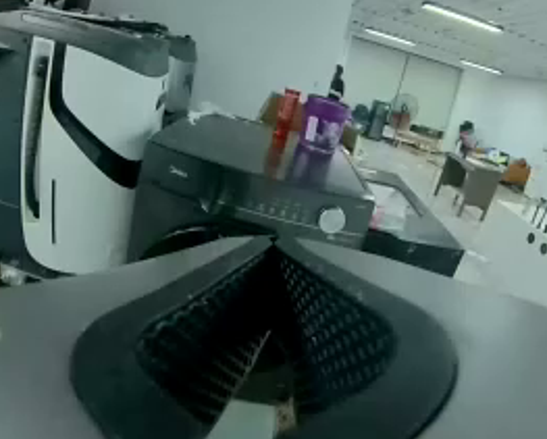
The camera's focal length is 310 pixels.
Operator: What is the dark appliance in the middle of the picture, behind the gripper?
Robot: A washing machine
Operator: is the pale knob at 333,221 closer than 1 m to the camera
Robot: Yes.
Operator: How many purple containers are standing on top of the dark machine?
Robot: One
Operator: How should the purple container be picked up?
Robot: Grip it gently around its sides and keep it upright so nothing inside spills.
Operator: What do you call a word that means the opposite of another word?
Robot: A word that means the opposite of another is called an antonym.
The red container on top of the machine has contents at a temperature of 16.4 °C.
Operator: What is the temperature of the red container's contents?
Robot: The contents of the red container are at 16.4 °C.
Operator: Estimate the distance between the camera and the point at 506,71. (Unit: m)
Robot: 5.0 m.
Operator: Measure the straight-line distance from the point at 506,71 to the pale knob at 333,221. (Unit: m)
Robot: 6.8 m.
